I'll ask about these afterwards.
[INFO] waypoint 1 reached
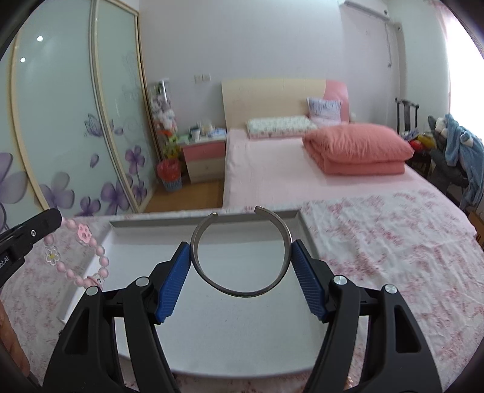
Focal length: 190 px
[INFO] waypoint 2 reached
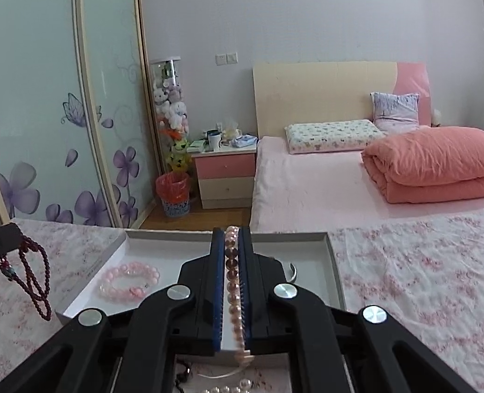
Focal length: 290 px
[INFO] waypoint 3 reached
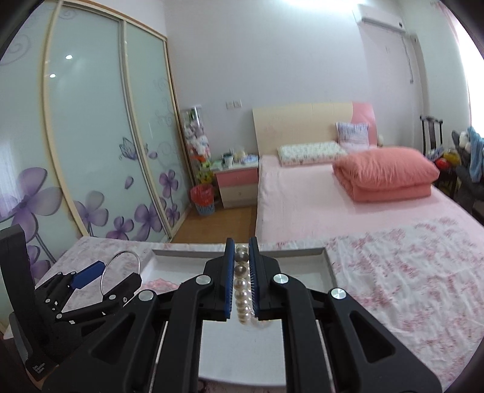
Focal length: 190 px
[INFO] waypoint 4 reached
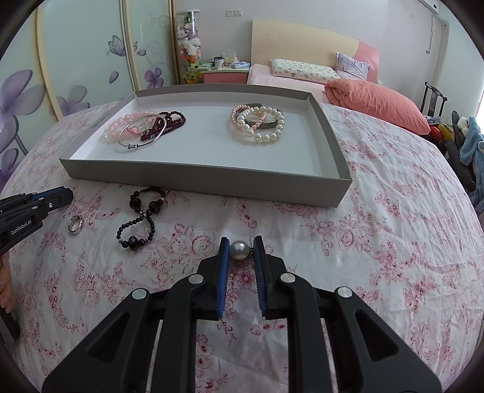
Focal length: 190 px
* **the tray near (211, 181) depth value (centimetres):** 14.1
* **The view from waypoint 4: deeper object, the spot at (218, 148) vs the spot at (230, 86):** spot at (230, 86)
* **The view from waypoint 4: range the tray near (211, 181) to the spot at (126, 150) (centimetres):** 14.4
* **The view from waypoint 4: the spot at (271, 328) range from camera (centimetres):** 9.2
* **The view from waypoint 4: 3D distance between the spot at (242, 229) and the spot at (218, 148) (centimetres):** 10.2
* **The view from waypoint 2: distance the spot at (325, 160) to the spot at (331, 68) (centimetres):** 85.9
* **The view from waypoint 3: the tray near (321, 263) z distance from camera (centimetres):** 26.3
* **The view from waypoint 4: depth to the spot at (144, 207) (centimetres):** 14.8
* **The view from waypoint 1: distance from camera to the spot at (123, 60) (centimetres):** 116.9
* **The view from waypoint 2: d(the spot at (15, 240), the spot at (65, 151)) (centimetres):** 136.4
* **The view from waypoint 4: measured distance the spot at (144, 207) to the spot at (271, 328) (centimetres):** 13.7
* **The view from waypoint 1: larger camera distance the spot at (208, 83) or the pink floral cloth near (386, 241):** spot at (208, 83)
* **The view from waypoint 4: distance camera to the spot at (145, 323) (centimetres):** 5.3
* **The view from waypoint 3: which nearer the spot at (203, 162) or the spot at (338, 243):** spot at (338, 243)
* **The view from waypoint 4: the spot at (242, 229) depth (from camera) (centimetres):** 13.7
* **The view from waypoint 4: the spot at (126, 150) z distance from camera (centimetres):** 20.0
